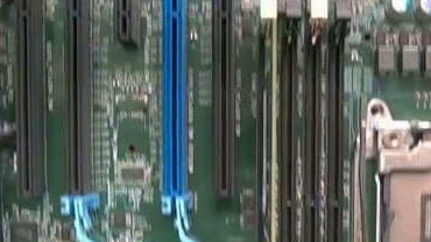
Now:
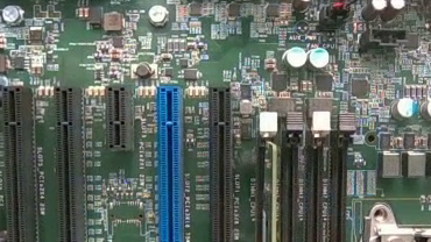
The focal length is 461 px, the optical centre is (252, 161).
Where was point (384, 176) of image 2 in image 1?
[380, 69]
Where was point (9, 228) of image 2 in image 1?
[18, 118]
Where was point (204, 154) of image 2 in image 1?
[207, 50]
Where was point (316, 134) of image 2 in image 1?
[314, 22]
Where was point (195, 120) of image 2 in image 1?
[198, 18]
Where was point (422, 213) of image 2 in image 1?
[417, 110]
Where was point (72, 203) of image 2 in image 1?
[80, 92]
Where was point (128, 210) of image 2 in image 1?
[133, 103]
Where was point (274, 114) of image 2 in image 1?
[274, 1]
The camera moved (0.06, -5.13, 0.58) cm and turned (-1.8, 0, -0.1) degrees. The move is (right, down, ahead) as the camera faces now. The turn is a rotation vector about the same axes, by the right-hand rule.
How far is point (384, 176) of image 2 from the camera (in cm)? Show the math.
Same point in image 1: (380, 69)
Lens distortion: small
Corrected for the turn = (380, 69) rotated by (1.8, 0, 0.1) degrees = (381, 54)
Disparity in y = 54 − 176 = -122 px
Pixels from centre = 54 − 161 = -107 px
Depth = (focal length × move down − pixels from centre × move ahead) / disparity = (461 × (-5.13) − (-107) × 0.58) / (-122) = (-2364.93 − (-62.06)) / (-122) = -2302.87 / (-122) = 18.9 cm
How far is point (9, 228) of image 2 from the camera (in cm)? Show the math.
Same point in image 1: (18, 118)
Lens distortion: small
Corrected for the turn = (18, 118) rotated by (1.8, 0, 0.1) degrees = (17, 103)
Disparity in y = 103 − 228 = -125 px
Pixels from centre = 103 − 161 = -58 px
Depth = (focal length × move down − pixels from centre × move ahead) / disparity = (461 × (-5.13) − (-58) × 0.58) / (-125) = (-2364.93 − (-33.64)) / (-125) = -2331.29 / (-125) = 18.7 cm
